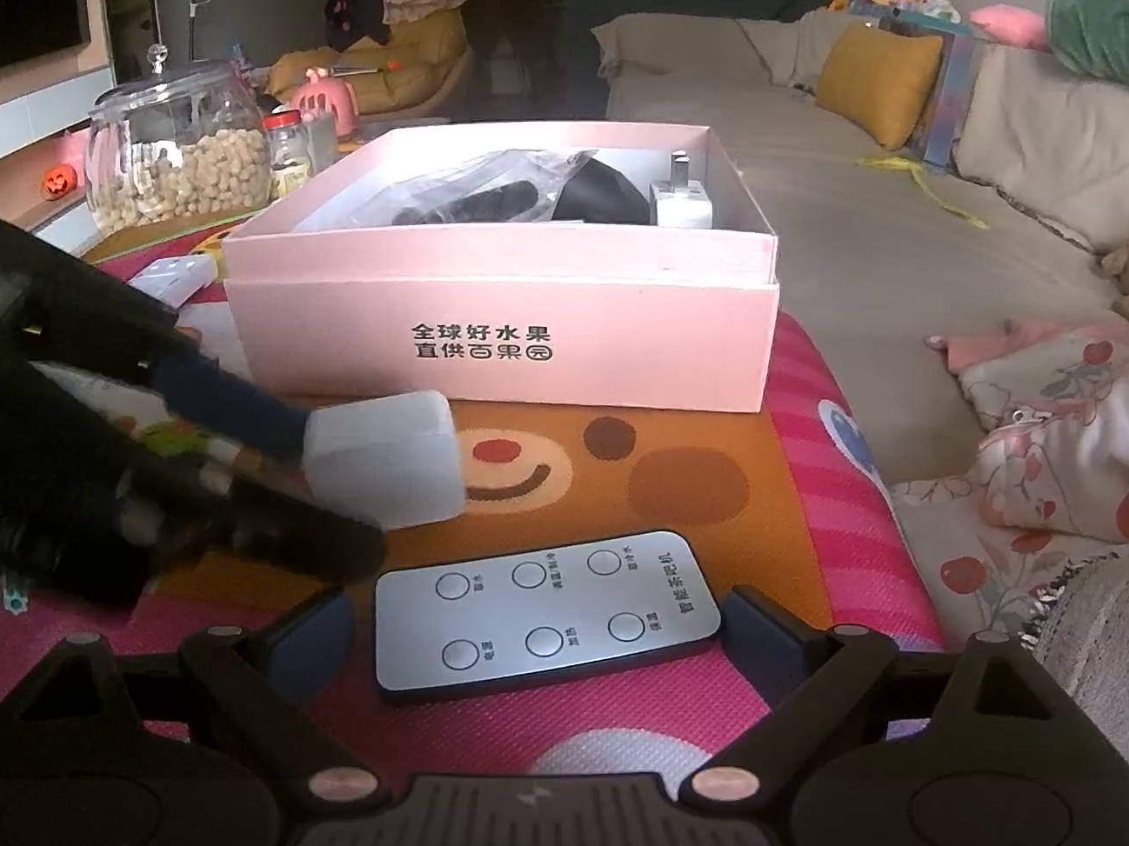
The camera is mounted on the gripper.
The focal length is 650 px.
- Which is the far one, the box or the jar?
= jar
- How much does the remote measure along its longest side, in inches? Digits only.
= 3.4
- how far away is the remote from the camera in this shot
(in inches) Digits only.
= 6.1
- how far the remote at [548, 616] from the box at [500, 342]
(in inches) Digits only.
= 4.1
